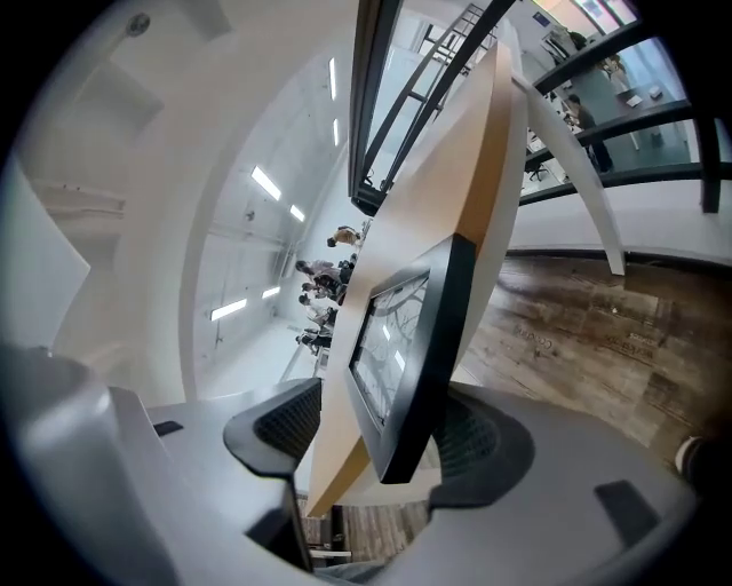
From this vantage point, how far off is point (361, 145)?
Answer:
roughly 61.9 cm
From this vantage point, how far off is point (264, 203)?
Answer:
roughly 388.8 cm
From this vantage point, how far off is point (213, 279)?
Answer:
roughly 294.0 cm
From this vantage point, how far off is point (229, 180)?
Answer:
roughly 238.8 cm
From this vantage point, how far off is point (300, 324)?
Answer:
roughly 667.6 cm
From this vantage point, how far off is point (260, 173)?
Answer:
roughly 234.1 cm
